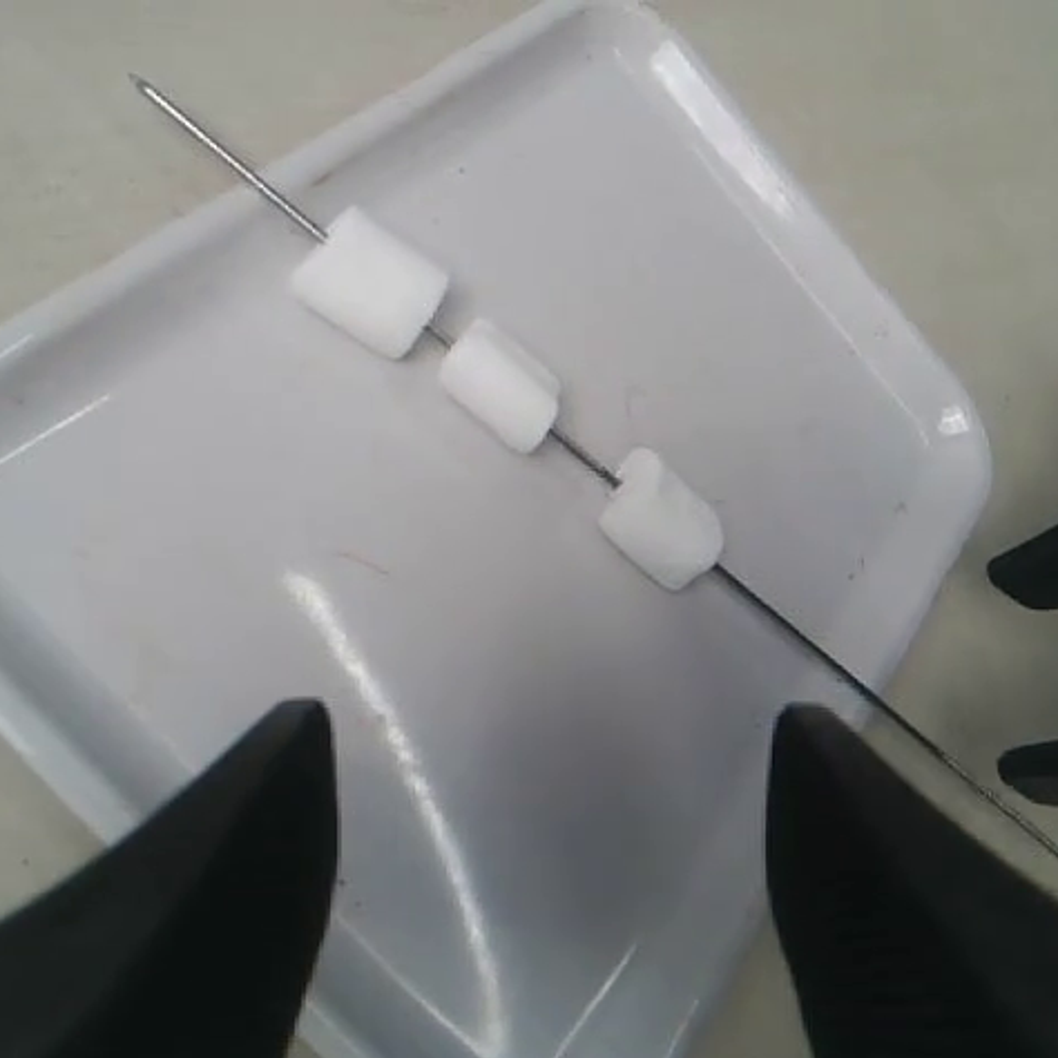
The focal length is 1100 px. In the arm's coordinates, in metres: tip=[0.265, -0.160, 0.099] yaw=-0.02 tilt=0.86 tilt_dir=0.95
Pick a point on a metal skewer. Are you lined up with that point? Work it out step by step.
Metal skewer: pixel (150, 90)
Spot straight below the gripper: (235, 808)
Error right in the image ≈ -0.029 m
Error up in the image ≈ 0.152 m
Image right, in the arm's axes = (cos(yaw), sin(yaw)) = (cos(-0.02), sin(-0.02)) = (1.000, -0.020)
Image up, in the arm's axes = (-sin(yaw), cos(yaw)) = (0.020, 1.000)
Move = error right × image right + error up × image up = -0.029 × (1.000, -0.020) + 0.152 × (0.020, 1.000) = (-0.026, 0.153) m
New position = tip + move = (0.265, -0.160) + (-0.026, 0.153) = (0.239, -0.007) m
Distance to move = √((-0.026)² + 0.153²) = 0.155 m
Lined up (within 0.02 m)? 0.155 ≥ 0.02, so no
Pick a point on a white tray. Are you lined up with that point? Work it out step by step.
White tray: pixel (159, 512)
Spot straight below the gripper: (235, 808)
Error right in the image ≈ -0.019 m
Error up in the image ≈ 0.055 m
Image right, in the arm's axes = (cos(yaw), sin(yaw)) = (cos(-0.02), sin(-0.02)) = (1.000, -0.020)
Image up, in the arm's axes = (-sin(yaw), cos(yaw)) = (0.020, 1.000)
Move = error right × image right + error up × image up = -0.019 × (1.000, -0.020) + 0.055 × (0.020, 1.000) = (-0.018, 0.055) m
New position = tip + move = (0.265, -0.160) + (-0.018, 0.055) = (0.247, -0.105) m
Distance to move = √((-0.018)² + 0.055²) = 0.058 m
Lined up (within 0.02 m)? 0.058 ≥ 0.02, so no
